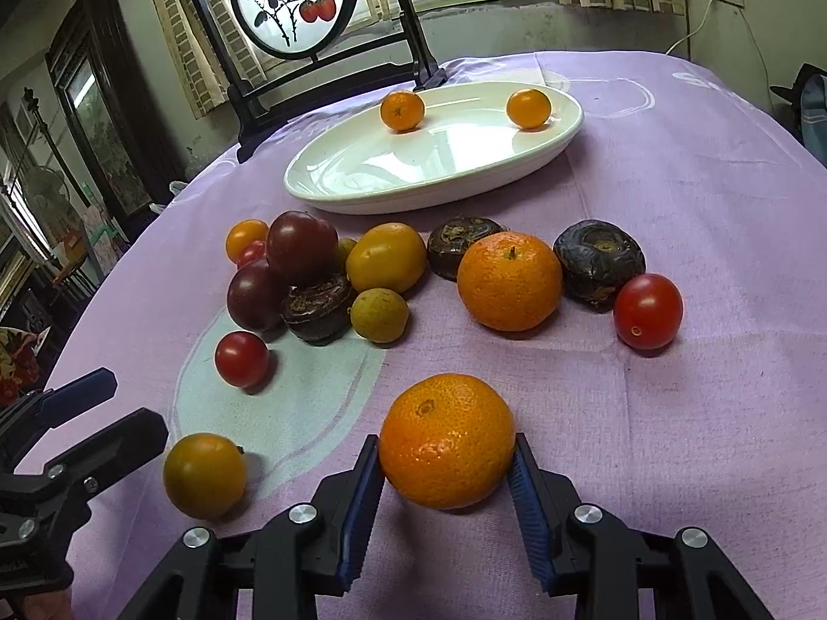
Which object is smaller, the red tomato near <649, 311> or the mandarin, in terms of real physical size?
the red tomato

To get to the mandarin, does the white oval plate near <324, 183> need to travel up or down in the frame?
down

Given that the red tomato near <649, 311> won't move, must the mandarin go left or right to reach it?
right

